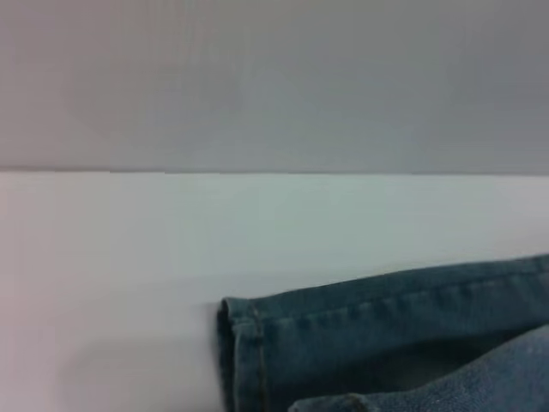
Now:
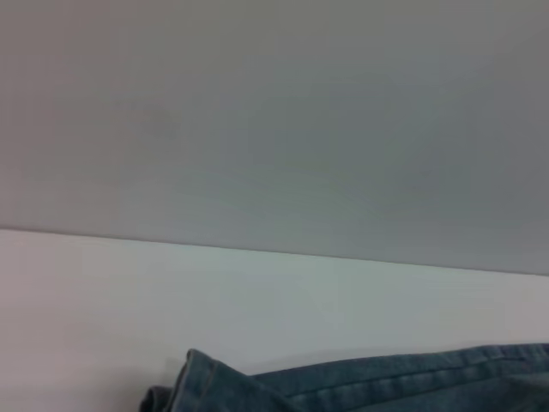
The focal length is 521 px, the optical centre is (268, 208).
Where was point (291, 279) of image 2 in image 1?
[354, 196]
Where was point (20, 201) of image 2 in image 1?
[94, 145]
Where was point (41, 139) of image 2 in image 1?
[103, 83]
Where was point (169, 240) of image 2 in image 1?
[233, 170]
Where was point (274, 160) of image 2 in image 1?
[323, 76]
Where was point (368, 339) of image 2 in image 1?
[437, 246]
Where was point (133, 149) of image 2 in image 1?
[186, 83]
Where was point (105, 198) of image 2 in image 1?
[169, 134]
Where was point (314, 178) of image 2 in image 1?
[366, 91]
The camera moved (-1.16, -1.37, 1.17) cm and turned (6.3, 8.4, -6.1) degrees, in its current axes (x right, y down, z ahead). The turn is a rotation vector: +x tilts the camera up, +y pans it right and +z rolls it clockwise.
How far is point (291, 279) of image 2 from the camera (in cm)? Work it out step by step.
Same point in image 1: (354, 196)
Lens distortion: small
With the camera's turn undone = (354, 196) rotated by (-6.3, -8.4, 6.1) degrees = (275, 258)
Shift in y = 258 − 279 = -21 px
Pixels from centre = 258 − 208 = 50 px
Depth = (focal length × move down − pixels from centre × move ahead) / shift = (521 × (-1.37) − 50 × 1.17) / (-21) = (-713.77 − 58.5) / (-21) = -772.27 / (-21) = 36.8 cm
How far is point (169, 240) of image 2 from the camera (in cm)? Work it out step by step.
Same point in image 1: (233, 170)
Lens distortion: small
With the camera's turn undone = (233, 170) rotated by (-6.3, -8.4, 6.1) degrees = (156, 219)
Shift in y = 219 − 240 = -21 px
Pixels from centre = 219 − 208 = 11 px
Depth = (focal length × move down − pixels from centre × move ahead) / shift = (521 × (-1.37) − 11 × 1.17) / (-21) = (-713.77 − 12.87) / (-21) = -726.64 / (-21) = 34.6 cm
